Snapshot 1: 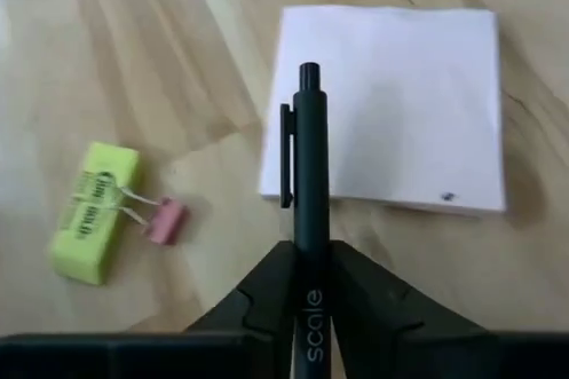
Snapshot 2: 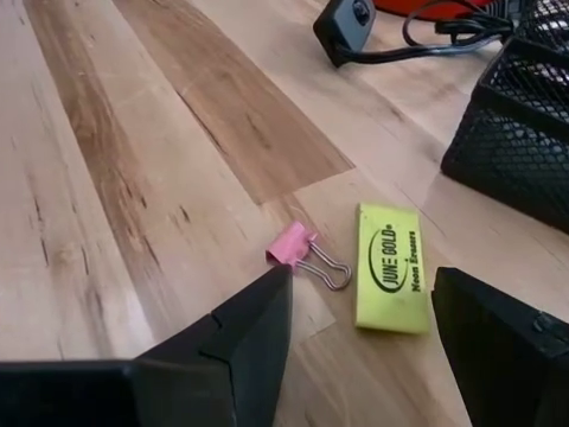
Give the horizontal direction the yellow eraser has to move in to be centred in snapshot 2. left
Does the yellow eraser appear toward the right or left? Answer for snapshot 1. left
